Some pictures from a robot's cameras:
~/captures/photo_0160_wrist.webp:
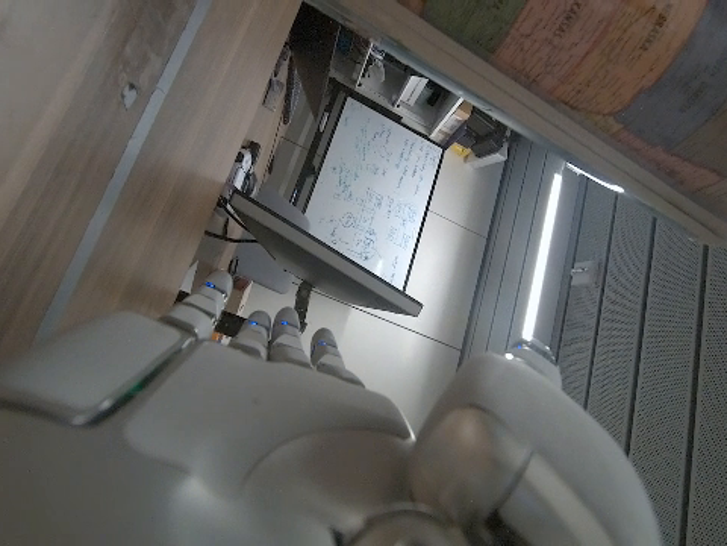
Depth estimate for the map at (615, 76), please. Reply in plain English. The distance from the camera to the map at (615, 76) is 0.19 meters.
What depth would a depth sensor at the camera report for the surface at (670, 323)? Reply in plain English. The surface at (670, 323) has a depth from the camera of 1.26 meters.
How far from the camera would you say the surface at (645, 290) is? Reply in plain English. From where the picture was taken, the surface at (645, 290) is about 1.38 meters away.
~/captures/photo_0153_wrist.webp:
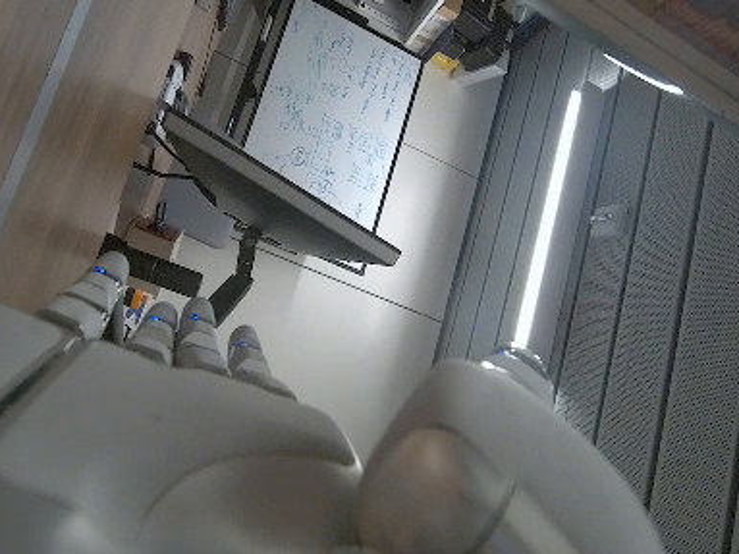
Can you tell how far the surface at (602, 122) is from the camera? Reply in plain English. From where the picture was taken, the surface at (602, 122) is about 2.00 meters away.
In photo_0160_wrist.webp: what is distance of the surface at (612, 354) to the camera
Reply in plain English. The camera is separated from the surface at (612, 354) by 1.42 meters.
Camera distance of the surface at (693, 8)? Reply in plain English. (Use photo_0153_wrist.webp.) The surface at (693, 8) lies at roughly 0.24 meters from the camera.
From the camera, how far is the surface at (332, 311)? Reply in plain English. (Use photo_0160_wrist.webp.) The surface at (332, 311) is at a depth of 2.24 meters.
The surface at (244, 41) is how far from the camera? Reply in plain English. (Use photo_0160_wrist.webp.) The surface at (244, 41) appears at a camera distance of 0.39 meters.
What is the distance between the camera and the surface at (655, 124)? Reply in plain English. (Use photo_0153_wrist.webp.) The surface at (655, 124) lies at roughly 1.79 meters from the camera.
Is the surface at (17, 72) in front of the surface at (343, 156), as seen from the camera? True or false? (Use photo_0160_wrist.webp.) True
